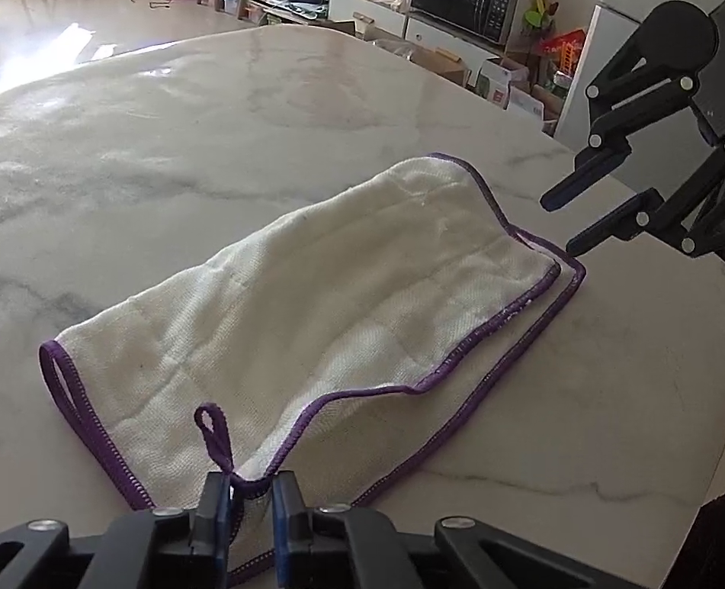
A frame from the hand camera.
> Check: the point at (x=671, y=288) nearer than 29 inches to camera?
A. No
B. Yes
B.
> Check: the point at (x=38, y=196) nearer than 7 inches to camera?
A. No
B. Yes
A.
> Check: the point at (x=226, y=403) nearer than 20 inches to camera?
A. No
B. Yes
B.
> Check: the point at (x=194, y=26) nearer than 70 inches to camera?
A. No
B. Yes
A.
